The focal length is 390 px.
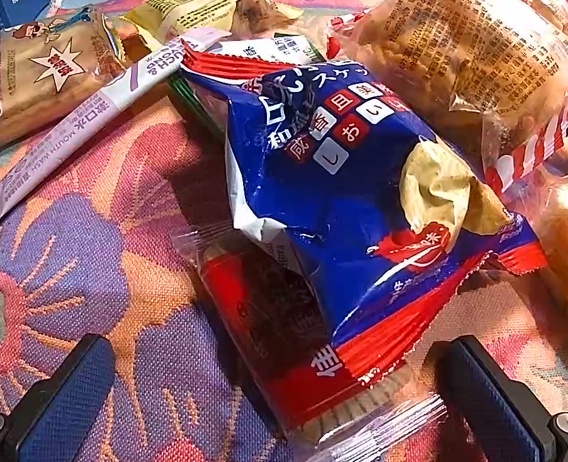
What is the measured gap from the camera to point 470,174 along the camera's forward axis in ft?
0.275

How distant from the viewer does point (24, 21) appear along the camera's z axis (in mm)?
246

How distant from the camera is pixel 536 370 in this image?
10.2 centimetres

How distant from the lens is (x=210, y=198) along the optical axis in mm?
134

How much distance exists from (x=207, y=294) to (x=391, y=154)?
0.066m

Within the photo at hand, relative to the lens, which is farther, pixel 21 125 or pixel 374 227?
pixel 21 125

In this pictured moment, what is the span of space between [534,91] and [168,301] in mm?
140

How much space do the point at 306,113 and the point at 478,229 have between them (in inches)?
2.17

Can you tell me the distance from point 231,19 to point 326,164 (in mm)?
134

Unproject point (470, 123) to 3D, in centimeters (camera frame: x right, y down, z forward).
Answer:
(6.6, -3.8, 12.3)

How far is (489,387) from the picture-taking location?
8.0 centimetres

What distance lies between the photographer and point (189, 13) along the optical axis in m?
0.174

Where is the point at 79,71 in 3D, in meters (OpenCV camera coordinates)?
(-0.091, -0.071, 0.146)

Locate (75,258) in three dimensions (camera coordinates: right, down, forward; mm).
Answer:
(-71, 9, 118)

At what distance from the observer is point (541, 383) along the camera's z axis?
0.326 feet

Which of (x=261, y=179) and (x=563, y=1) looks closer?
(x=261, y=179)

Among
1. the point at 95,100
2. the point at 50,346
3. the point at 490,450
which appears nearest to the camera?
the point at 490,450

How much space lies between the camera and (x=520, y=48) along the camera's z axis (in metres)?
0.107

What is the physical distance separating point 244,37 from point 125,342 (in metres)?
0.171

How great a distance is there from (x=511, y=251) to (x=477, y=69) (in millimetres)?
66

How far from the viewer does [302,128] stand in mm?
103

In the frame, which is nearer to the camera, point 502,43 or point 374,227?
point 374,227

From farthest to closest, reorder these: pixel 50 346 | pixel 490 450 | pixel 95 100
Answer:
pixel 95 100 > pixel 50 346 > pixel 490 450
